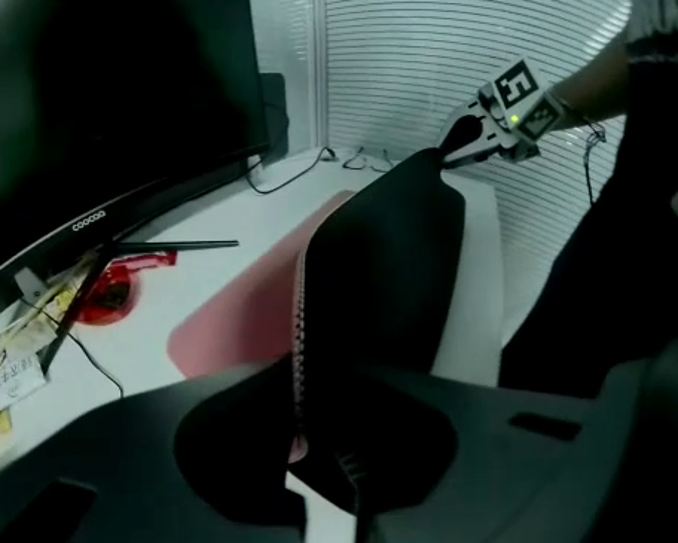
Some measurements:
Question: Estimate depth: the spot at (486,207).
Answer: ~491 mm

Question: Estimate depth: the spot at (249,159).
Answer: ~493 mm

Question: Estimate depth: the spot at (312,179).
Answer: ~523 mm

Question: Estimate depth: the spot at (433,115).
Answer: ~574 mm

